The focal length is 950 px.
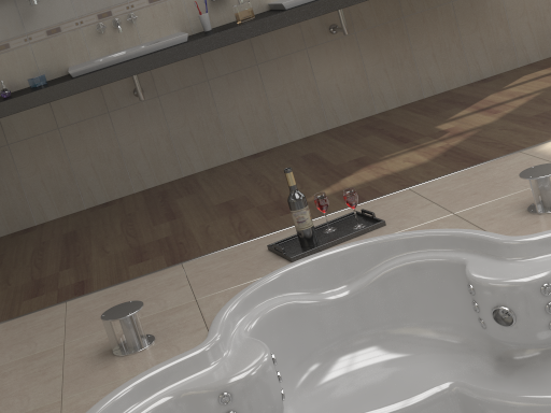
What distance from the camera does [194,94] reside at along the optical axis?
5.51m

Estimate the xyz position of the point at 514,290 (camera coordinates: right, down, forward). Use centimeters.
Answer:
(72, 25, 299)

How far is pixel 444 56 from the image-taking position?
576cm

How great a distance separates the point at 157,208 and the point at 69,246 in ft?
1.74

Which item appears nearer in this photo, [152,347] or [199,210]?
[152,347]

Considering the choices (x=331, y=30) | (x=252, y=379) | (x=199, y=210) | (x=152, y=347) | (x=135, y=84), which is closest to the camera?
(x=252, y=379)

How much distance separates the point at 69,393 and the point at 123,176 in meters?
2.69

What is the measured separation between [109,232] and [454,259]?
2.08 meters

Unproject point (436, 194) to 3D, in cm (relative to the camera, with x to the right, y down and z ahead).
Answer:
(64, -5, 388)

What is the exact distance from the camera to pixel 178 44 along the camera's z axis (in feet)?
16.4

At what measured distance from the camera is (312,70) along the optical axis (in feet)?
18.4

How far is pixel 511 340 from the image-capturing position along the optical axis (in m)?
3.08

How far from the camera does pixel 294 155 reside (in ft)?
17.4

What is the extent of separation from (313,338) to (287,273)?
25 centimetres

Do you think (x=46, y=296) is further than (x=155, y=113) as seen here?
No

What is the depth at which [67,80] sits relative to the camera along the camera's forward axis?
491cm

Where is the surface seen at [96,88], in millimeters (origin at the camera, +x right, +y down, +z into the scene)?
(-1026, -676, 5385)

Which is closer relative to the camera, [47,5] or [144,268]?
[144,268]

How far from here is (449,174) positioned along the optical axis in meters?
4.09

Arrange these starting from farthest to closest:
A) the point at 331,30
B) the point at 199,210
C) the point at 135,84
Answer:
1. the point at 331,30
2. the point at 135,84
3. the point at 199,210

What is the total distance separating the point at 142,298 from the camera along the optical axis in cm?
365

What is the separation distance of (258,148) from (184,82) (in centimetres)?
59

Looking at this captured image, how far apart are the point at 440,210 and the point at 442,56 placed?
2.31 meters
